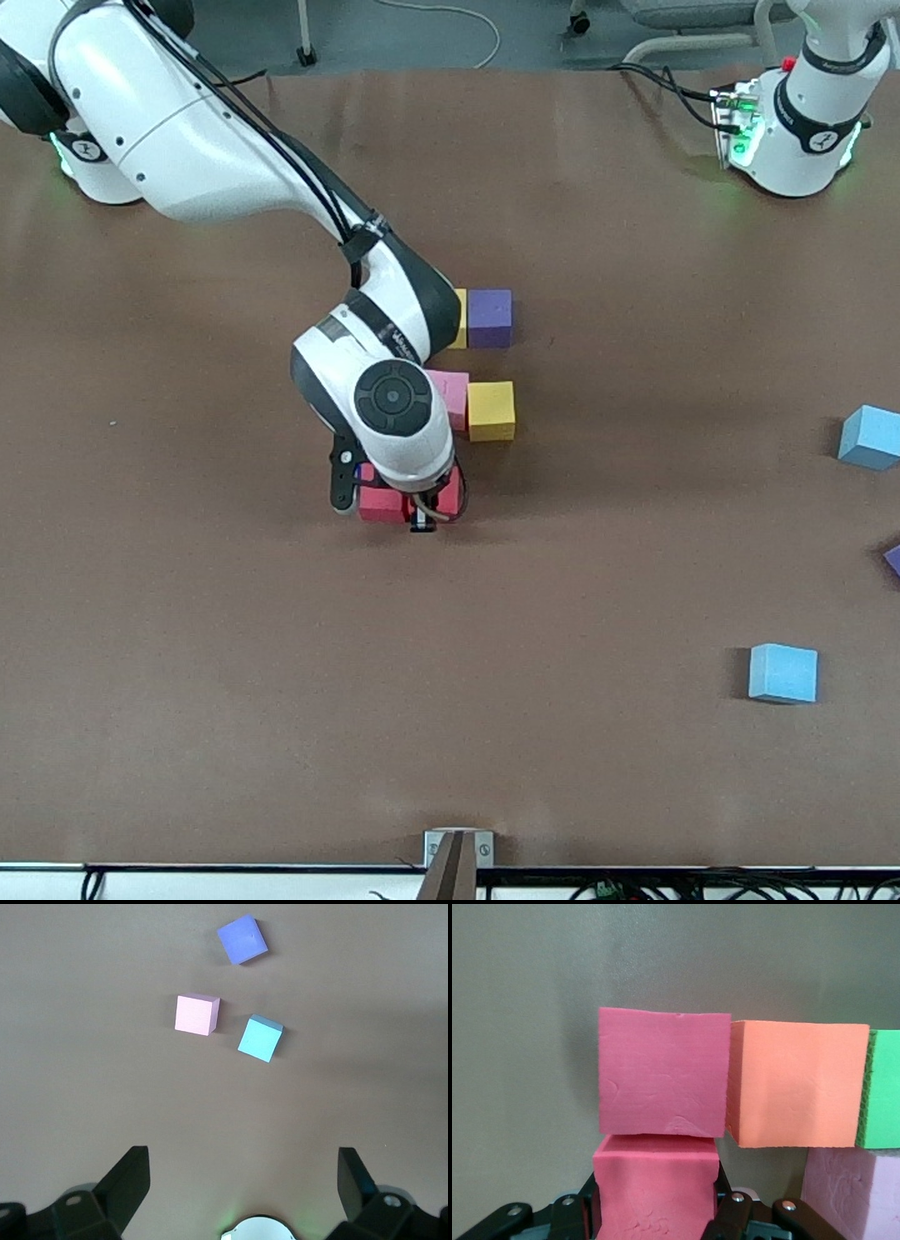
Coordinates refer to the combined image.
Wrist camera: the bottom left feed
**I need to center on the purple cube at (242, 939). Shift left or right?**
Left.

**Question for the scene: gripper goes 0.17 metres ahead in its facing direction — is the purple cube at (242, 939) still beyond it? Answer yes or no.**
Yes.

